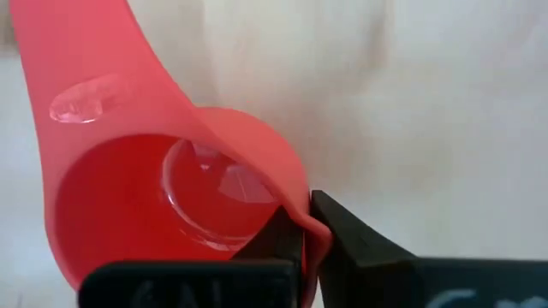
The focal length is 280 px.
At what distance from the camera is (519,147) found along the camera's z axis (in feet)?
0.39

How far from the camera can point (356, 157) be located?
12.9cm

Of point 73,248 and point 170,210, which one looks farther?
point 170,210

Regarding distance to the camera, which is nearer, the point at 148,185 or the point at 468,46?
the point at 468,46

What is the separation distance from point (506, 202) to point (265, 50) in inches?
5.04

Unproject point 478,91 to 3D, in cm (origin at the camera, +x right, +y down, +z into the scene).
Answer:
(8.6, -2.7, 11.6)

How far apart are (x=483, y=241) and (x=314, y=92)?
0.343ft

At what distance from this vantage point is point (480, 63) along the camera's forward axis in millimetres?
114

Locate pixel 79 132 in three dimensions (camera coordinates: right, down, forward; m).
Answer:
(-0.081, -0.010, 0.114)

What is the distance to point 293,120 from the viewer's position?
0.427 feet

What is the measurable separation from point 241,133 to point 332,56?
0.05 metres

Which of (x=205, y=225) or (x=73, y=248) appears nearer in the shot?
(x=73, y=248)

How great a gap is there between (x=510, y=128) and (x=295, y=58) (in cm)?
9.7

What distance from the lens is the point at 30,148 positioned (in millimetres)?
155

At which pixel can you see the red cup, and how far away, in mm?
(163, 197), 138 mm

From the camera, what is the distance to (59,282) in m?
0.17

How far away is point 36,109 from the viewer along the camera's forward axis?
116mm

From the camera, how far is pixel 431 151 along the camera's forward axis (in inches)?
4.88
